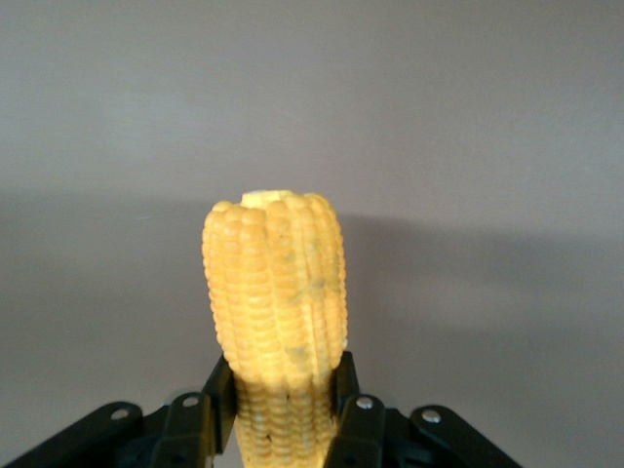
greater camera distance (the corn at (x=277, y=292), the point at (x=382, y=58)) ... point at (x=382, y=58)
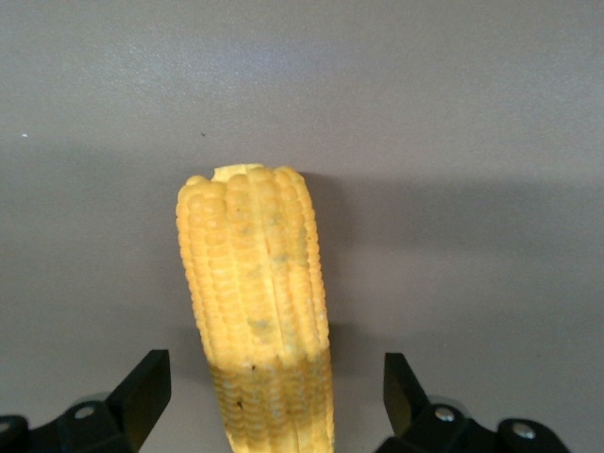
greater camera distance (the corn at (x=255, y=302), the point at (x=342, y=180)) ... point at (x=342, y=180)
